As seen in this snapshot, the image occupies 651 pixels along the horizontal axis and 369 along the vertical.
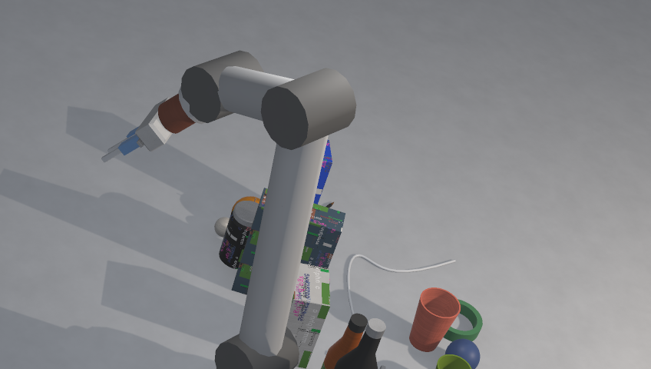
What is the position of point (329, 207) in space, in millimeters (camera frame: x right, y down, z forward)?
(9, 47, 2974)

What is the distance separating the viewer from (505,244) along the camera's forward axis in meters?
3.049

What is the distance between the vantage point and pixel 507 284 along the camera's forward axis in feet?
9.671

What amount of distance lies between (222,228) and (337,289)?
25.6 centimetres

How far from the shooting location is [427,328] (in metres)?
2.684

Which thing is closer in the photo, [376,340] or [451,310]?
[376,340]

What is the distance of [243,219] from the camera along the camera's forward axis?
2681 millimetres

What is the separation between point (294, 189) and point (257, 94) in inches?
6.38

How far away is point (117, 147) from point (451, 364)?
73.2cm

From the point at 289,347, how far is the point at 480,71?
1.324 meters

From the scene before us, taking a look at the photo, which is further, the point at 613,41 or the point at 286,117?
the point at 613,41

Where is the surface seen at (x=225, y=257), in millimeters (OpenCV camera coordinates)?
(-194, 142, 2747)

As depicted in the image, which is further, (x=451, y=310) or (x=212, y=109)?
(x=451, y=310)

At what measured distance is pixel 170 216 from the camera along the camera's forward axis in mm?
2825

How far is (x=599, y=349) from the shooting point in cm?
287.3

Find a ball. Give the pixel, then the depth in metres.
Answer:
[464, 351], 2.669 metres

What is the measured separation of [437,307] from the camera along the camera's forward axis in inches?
107.72

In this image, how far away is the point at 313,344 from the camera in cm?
256.9
